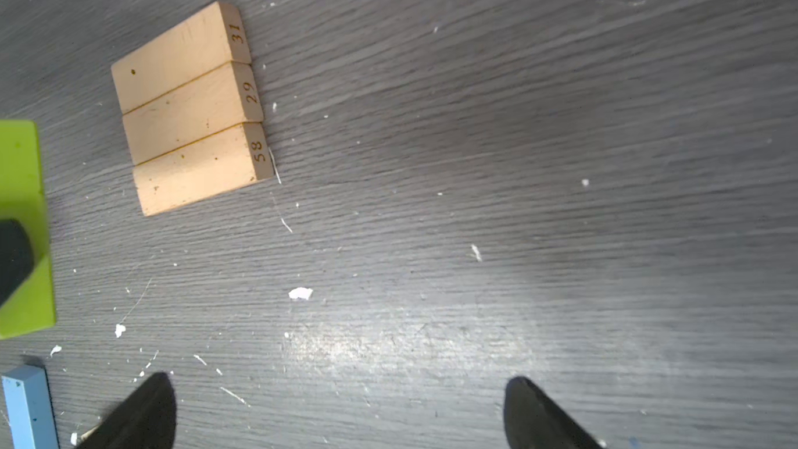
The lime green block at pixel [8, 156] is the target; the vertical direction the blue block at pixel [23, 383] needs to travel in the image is up.
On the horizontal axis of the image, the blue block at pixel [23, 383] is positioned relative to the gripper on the left.
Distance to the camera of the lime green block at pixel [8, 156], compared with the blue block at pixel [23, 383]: closer.
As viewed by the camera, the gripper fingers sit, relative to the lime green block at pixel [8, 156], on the right.
